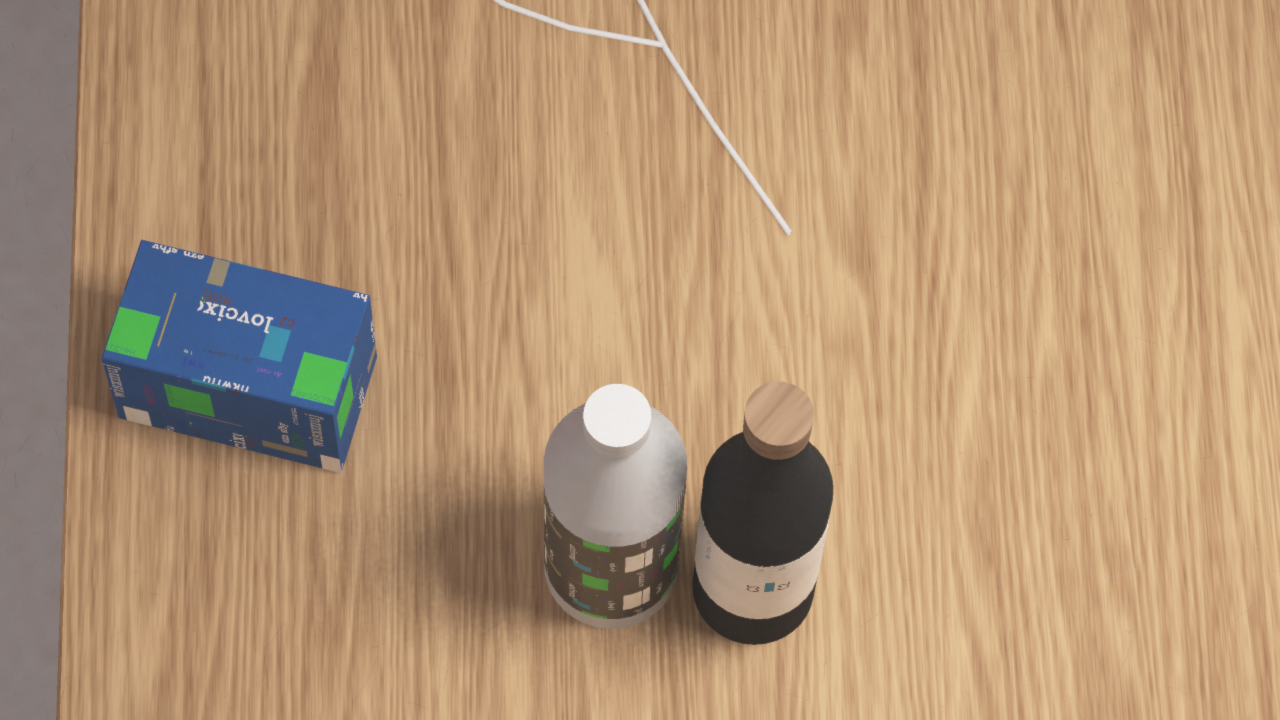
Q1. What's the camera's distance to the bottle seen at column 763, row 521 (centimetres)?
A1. 168 centimetres

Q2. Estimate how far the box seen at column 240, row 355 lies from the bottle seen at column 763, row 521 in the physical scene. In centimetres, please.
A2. 28 centimetres

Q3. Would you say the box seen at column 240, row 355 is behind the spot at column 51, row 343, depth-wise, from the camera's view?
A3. nope

